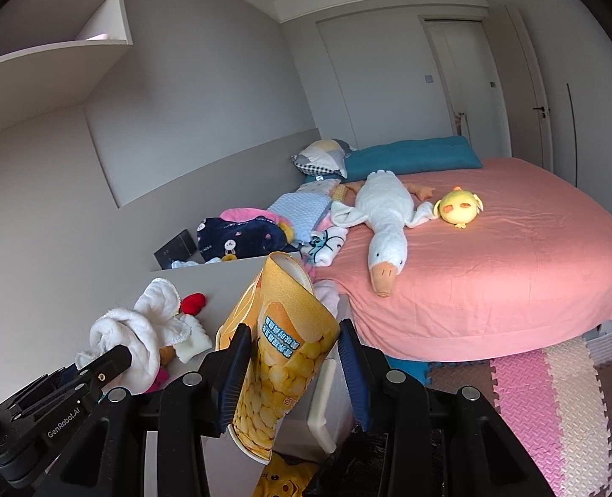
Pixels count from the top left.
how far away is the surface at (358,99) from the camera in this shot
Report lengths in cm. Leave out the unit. 253.4
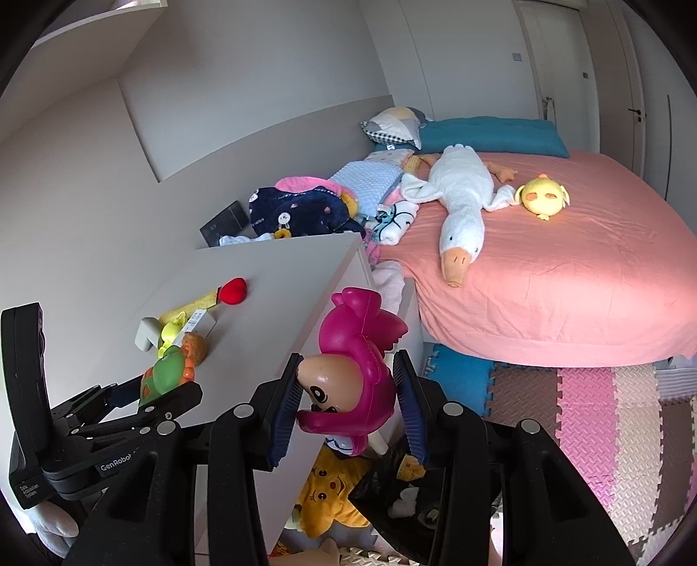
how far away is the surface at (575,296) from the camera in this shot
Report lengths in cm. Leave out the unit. 58.5
